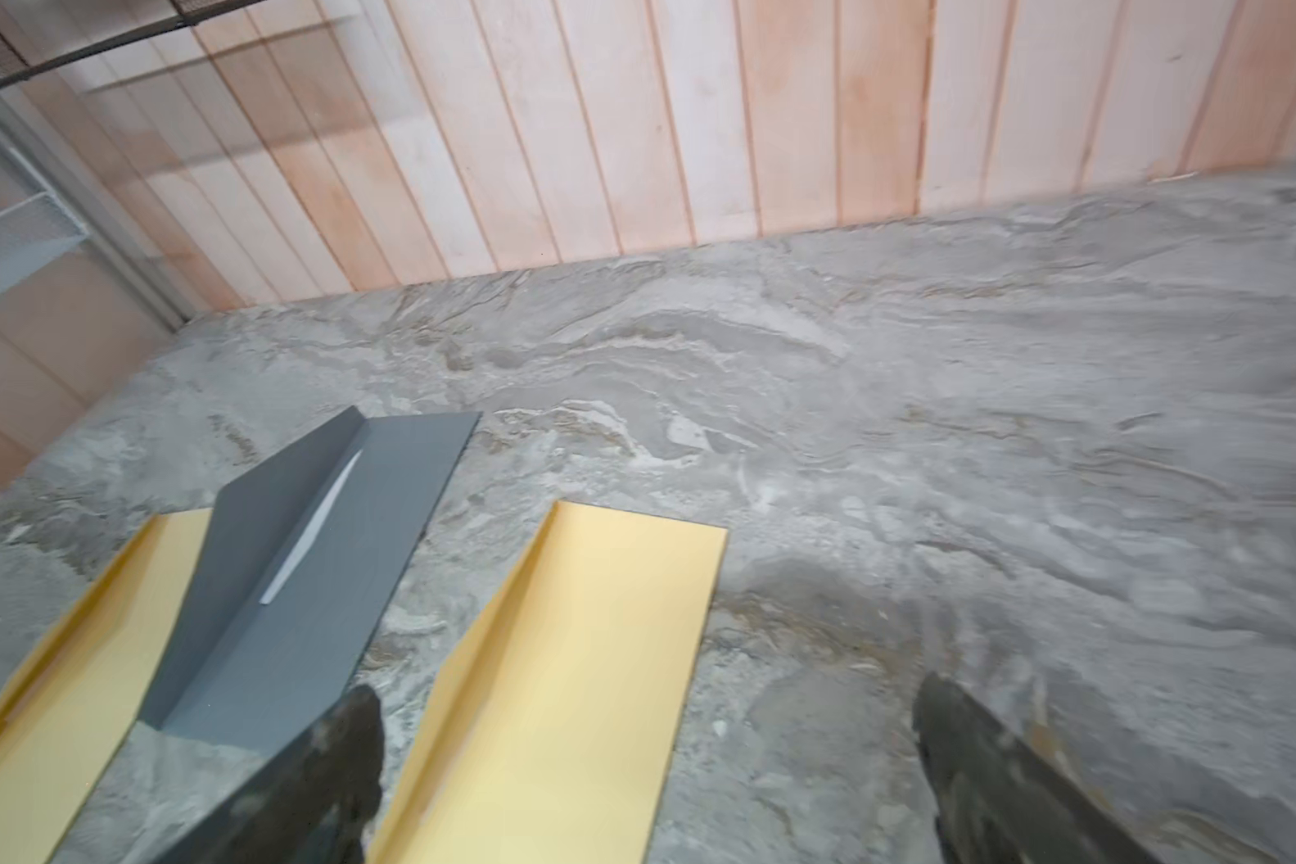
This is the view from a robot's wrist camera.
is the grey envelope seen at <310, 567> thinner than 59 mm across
nope

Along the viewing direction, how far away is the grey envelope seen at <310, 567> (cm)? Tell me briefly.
The grey envelope seen at <310, 567> appears at a camera distance of 37.0 cm.

